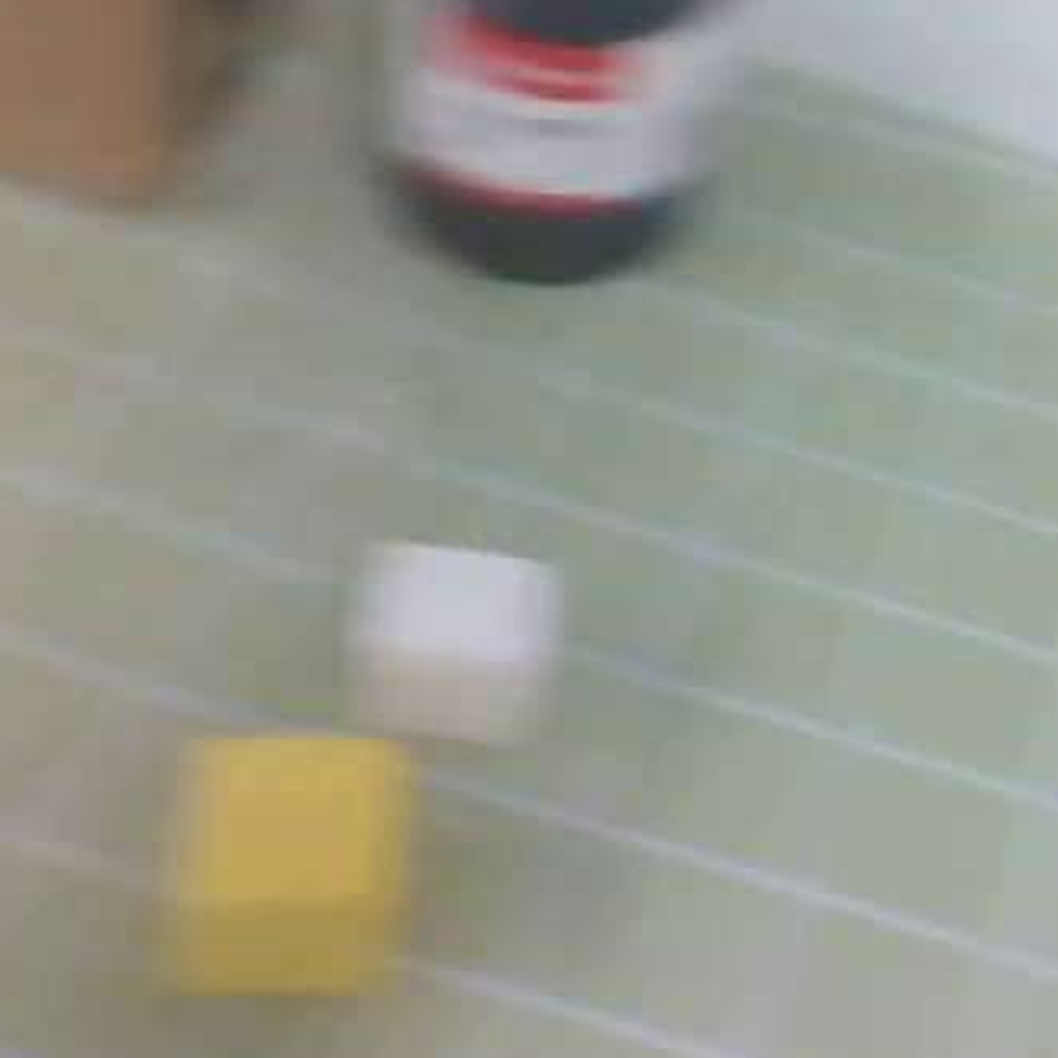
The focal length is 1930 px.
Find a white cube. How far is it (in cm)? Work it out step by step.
Location: (456, 637)
Edges: (440, 735), (466, 550)
Apparent span = sqrt((466 - 440)^2 + (735 - 550)^2) = 187 px
Actual span ≈ 4.0 cm
Distance = focal length * actual span / apparent span = 1930 * 4.0 / 187 = 41.3 cm
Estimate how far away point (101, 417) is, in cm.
45.6
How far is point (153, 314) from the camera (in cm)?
48.2
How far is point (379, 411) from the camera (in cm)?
47.3
